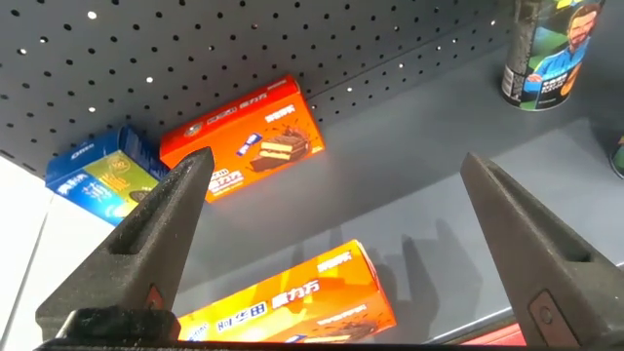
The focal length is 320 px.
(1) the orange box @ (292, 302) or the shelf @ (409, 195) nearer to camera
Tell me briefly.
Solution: The orange box, I think.
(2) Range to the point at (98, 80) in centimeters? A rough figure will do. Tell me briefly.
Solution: Close to 33 cm.
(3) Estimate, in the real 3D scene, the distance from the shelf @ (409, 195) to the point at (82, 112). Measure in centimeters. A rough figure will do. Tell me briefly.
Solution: It's about 37 cm.
